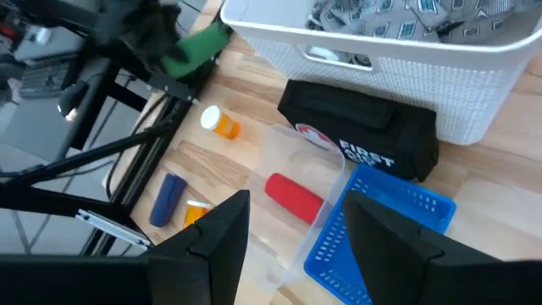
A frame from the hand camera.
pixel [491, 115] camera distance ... 0.253 m
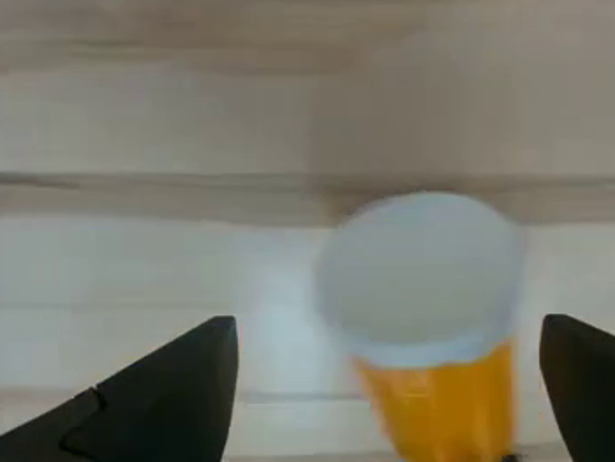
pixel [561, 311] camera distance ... 0.172 m
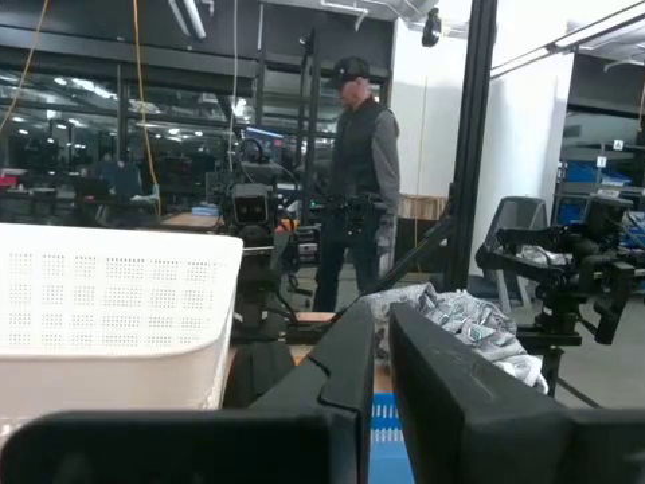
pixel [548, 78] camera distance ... 3.971 m
